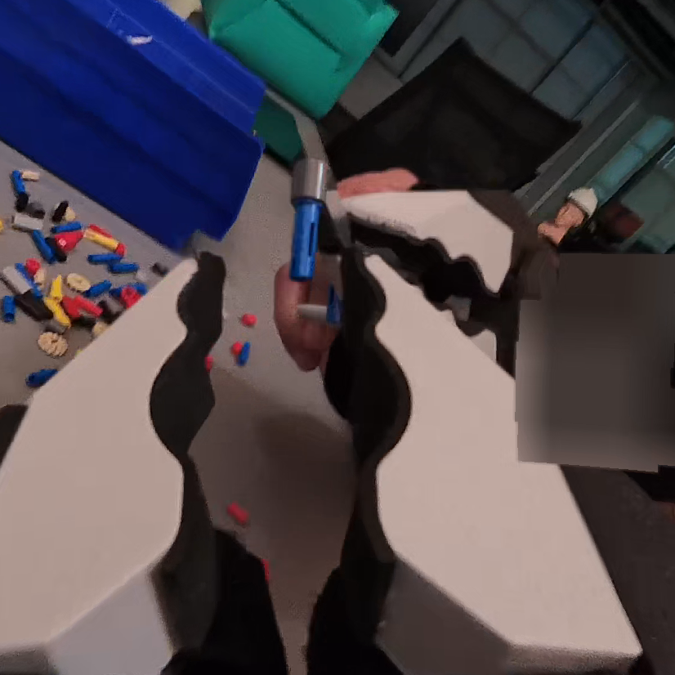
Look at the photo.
> Estimate the true distance between pixel [463, 443] and pixel [610, 493]. I need it in centimeters. Just the number.
1.9
> Answer this for the image: pixel [217, 458] closer to the camera than pixel [47, 580]? (yes/no)
no
> Need the closer of pixel [610, 493] and pixel [209, 0] to the camera.
pixel [610, 493]
> dist pixel [209, 0] to pixel [271, 174]? I need it in centimeters. Just the number.
77.8
> Compare the depth of pixel [144, 227] and pixel [271, 174]. Which is farther?
pixel [271, 174]
> i need the depth for pixel [463, 443]
I need it in centimeters. Just the number.
9.0
